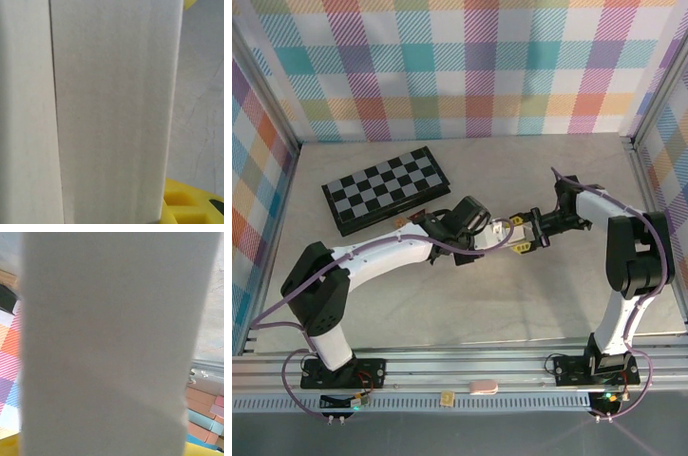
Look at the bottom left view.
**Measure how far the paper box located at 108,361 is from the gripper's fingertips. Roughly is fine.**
5 cm.

